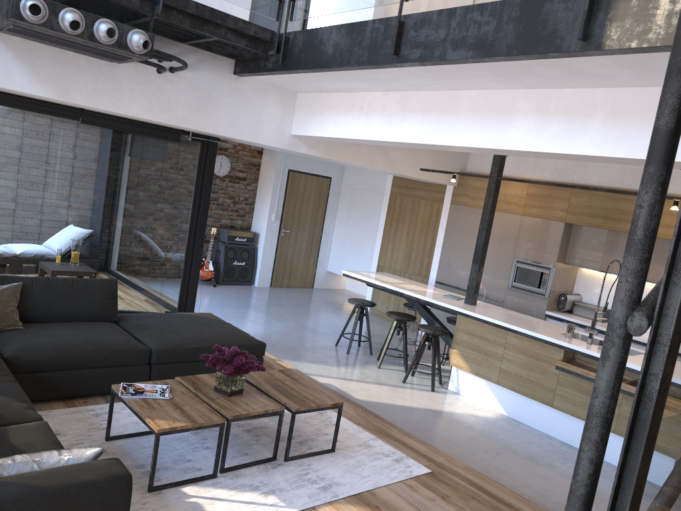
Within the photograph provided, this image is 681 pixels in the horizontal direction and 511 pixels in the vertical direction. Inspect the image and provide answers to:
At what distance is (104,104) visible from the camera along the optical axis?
515cm

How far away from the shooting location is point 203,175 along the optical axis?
6476 mm

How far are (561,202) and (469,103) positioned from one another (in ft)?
10.3

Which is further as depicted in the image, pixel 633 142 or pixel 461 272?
pixel 461 272

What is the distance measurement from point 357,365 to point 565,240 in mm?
3063

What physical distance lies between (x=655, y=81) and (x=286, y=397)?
2.97m

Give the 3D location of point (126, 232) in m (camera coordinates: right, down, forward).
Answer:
(-2.29, -0.34, 6.28)

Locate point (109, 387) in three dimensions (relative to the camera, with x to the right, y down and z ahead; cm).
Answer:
(-163, 86, 415)

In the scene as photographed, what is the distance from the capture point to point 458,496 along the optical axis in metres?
3.60

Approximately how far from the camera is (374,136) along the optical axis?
550cm

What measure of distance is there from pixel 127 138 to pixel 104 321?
2.27m

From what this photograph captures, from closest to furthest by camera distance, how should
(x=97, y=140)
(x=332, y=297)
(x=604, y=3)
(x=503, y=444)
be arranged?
(x=604, y=3) → (x=503, y=444) → (x=97, y=140) → (x=332, y=297)

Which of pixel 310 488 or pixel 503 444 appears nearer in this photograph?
pixel 310 488

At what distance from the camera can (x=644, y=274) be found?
1.88ft

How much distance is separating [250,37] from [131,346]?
2.84m

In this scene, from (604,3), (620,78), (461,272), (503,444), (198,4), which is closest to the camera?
(604,3)

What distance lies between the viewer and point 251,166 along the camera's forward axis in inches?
408

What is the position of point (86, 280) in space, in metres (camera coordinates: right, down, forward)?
(-2.02, 0.13, 4.68)

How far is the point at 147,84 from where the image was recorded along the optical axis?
535cm

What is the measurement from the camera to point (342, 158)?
702cm

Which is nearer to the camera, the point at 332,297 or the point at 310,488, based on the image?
the point at 310,488

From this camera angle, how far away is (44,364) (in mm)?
3830

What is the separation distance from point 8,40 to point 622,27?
4358 mm
